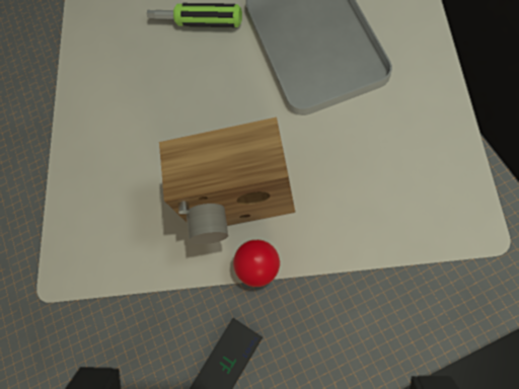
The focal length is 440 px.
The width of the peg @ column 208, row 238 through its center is 32 mm.
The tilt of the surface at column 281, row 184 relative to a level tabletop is 90°.
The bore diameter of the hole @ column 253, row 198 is 27 mm.
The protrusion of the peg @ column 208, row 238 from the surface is 24 mm.
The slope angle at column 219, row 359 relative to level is 0°.
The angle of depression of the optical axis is 69°.
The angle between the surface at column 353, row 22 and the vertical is 90°.
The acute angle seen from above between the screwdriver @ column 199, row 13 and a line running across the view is 8°.
